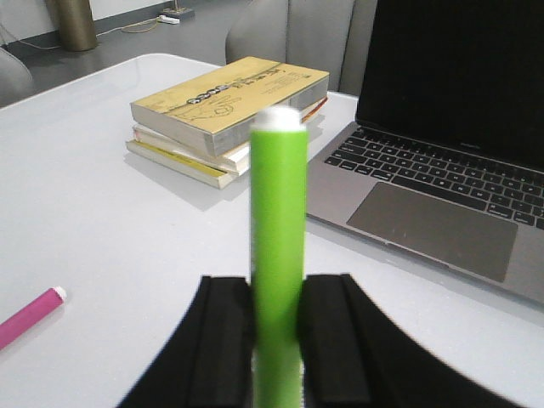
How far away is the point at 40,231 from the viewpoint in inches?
16.13

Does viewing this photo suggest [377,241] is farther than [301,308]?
Yes

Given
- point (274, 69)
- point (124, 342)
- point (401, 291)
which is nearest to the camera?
point (124, 342)

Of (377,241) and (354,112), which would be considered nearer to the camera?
(377,241)

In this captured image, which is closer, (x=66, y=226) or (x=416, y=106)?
(x=66, y=226)

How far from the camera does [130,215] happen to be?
42.9 centimetres

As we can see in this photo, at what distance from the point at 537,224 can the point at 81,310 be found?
40.9 centimetres

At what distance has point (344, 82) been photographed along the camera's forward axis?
961 mm

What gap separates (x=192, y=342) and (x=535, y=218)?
416mm

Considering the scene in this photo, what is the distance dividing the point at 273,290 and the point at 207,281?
0.056 feet

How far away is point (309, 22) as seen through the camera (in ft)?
3.006

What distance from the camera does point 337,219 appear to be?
40.4 cm

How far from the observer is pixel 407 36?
494mm

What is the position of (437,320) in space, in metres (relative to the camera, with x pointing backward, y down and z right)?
(-0.322, 0.097, 0.128)

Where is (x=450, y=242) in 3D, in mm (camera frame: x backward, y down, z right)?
(-377, 43, 162)

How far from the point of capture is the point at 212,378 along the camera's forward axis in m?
0.077

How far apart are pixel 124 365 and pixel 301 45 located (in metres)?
0.804

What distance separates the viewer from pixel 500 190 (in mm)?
438

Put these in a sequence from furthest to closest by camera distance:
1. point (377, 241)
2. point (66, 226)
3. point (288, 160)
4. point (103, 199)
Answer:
1. point (103, 199)
2. point (66, 226)
3. point (377, 241)
4. point (288, 160)

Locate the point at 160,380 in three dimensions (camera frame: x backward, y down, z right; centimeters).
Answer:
(-7.5, 3.3, -1.9)

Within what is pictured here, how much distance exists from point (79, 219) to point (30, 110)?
30.4 cm

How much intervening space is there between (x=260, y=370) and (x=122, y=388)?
0.214 m

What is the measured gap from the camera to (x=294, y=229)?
0.100 meters
